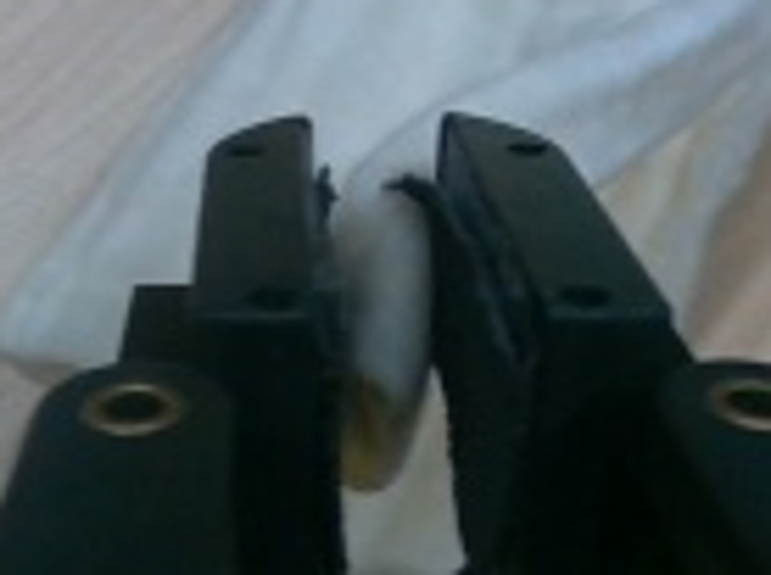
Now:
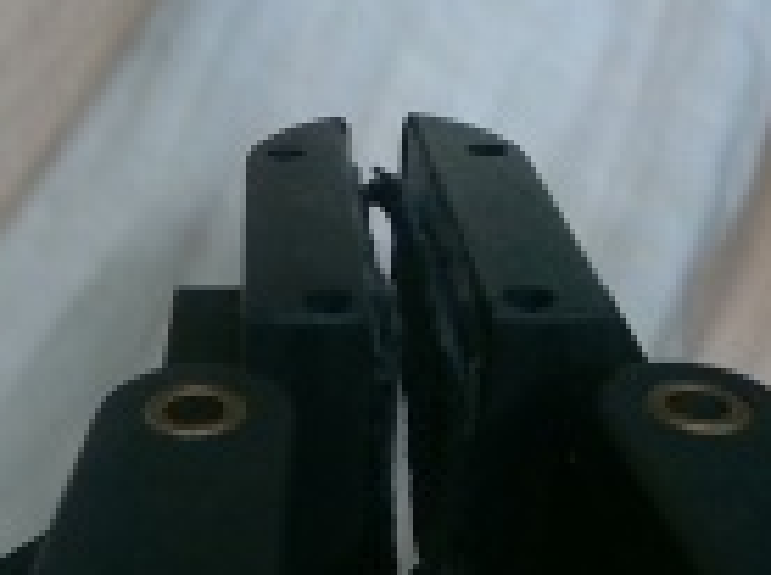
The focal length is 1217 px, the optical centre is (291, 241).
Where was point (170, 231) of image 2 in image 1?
hidden
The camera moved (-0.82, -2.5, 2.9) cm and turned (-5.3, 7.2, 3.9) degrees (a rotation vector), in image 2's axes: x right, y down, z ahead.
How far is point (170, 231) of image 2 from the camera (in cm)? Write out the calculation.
In image 1: hidden, so can't triangulate
Estimated depth ≈ 13.4 cm
